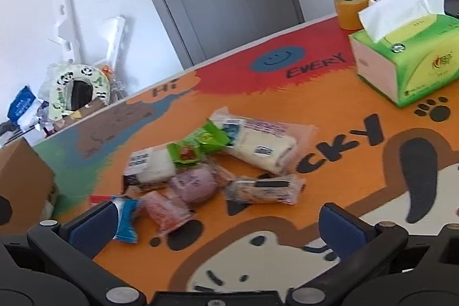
Q1. The green pouch located at x=206, y=140 width, in cm?
A1. about 2.6 cm

Q2. What is the length of the green pouch located at x=206, y=140 at its widest or tallest, whichever is longer, in cm?
A2. about 5.9 cm

Q3. Find the depth of the green pouch located at x=206, y=140. (in cm)
A3. about 31.7 cm

Q4. Give me the depth of the yellow tape roll located at x=347, y=6. (in cm)
A4. about 48.3 cm

